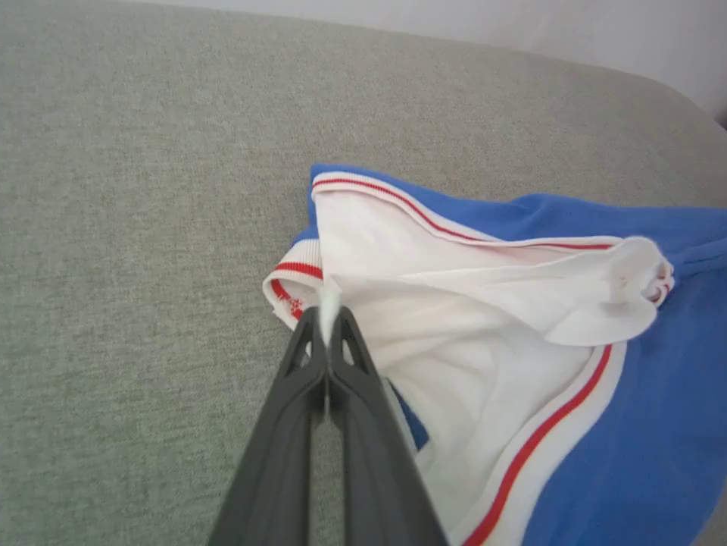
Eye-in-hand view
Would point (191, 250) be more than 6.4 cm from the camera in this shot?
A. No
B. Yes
B
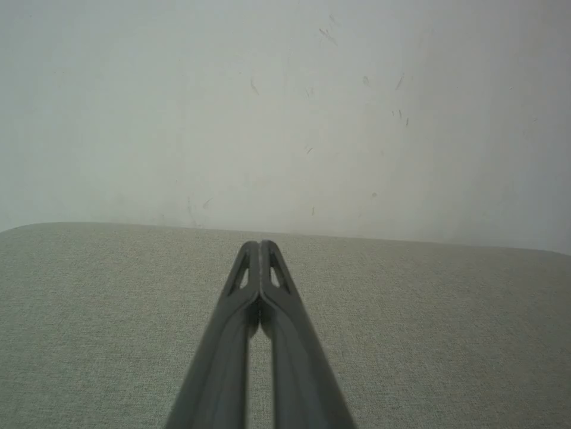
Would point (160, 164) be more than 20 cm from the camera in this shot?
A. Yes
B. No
A
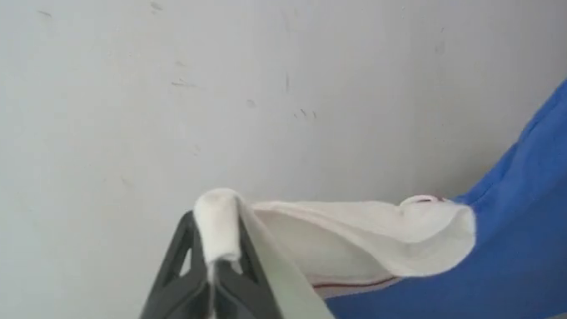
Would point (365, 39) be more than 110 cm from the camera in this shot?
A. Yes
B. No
B
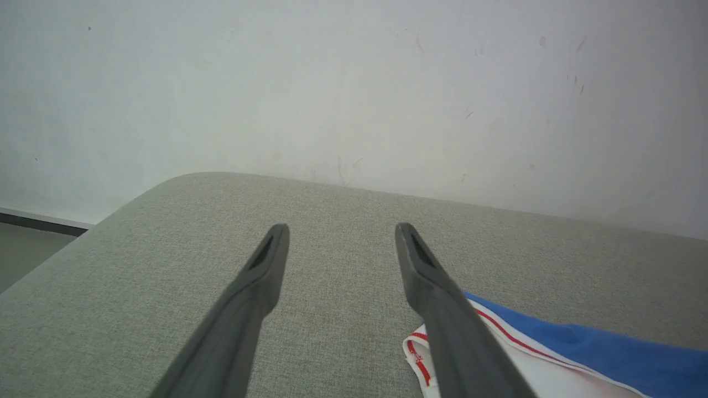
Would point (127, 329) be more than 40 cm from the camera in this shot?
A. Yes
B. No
B
